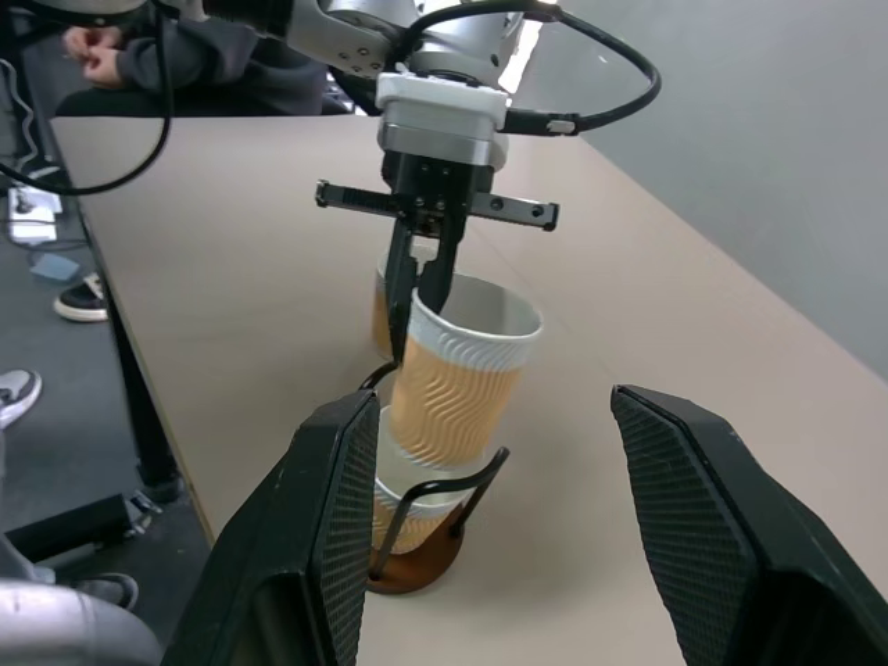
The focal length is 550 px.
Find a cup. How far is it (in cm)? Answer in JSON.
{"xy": [466, 353], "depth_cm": 26.1}
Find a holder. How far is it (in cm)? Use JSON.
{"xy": [396, 575], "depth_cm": 34.8}
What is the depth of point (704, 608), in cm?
6.9
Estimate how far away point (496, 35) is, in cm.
27.5
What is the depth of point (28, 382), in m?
1.161
